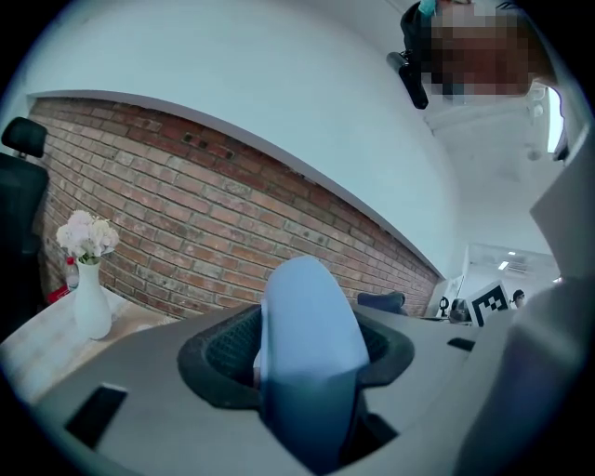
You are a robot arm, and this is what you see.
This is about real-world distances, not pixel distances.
**Measure point (375, 152) to point (334, 138), straight line. Tell me briefly.**
Around 0.288 meters.

**Tell me how far into the scene point (334, 138) sits, measured from the camera. Tell me briefly.**
0.536 meters, roughly.

**Tell me how far into the scene point (202, 119) sits, measured from the camera. Answer in a sentence.**
Point (202, 119) sits about 0.376 meters away.

**Determine whether point (375, 152) is positioned farther from the camera than point (222, 180).**
yep

